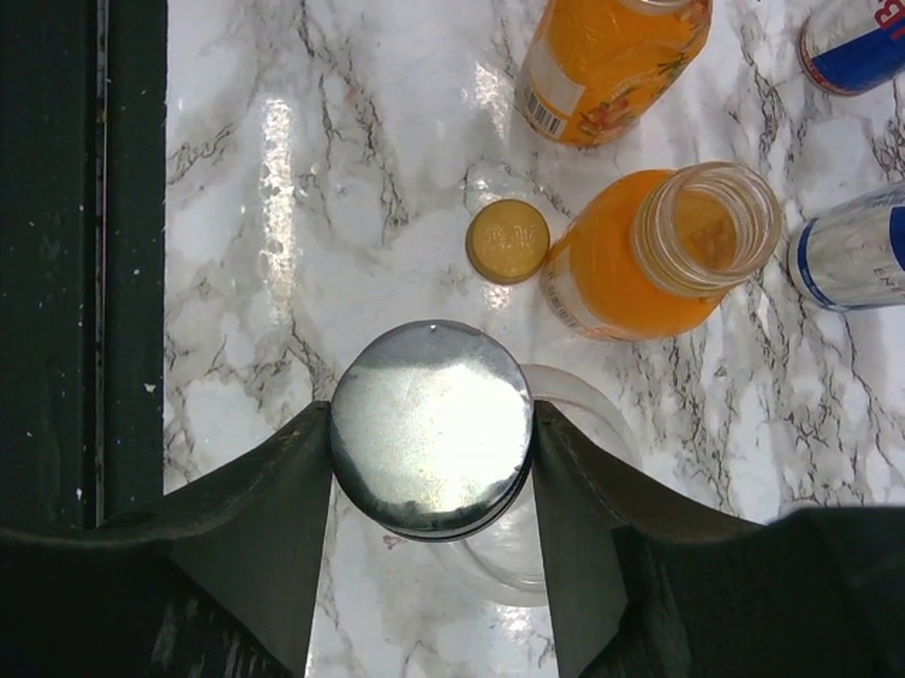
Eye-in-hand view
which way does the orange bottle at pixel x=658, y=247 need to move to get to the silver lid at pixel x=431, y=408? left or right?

left

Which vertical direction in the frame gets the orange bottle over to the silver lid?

down

